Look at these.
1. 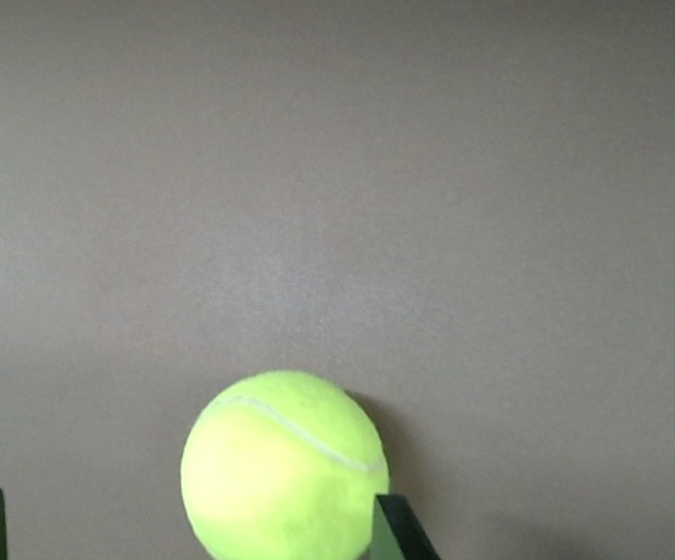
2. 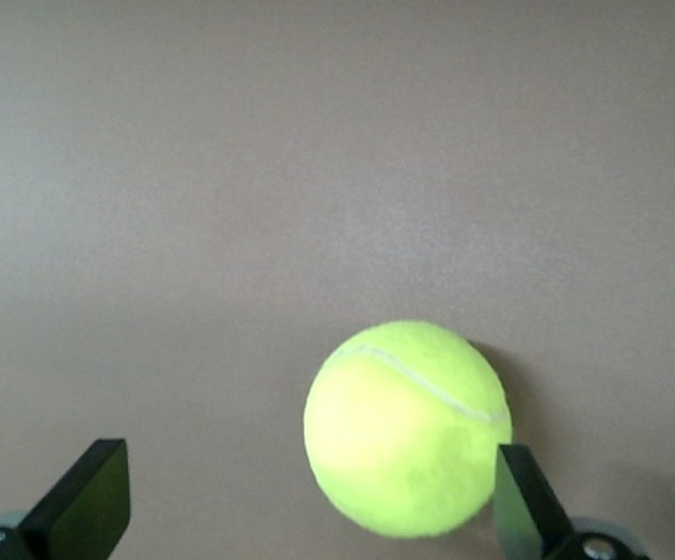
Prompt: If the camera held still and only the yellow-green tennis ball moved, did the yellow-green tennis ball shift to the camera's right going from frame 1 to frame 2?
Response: Yes.

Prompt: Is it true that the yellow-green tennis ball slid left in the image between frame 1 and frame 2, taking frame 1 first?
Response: No.

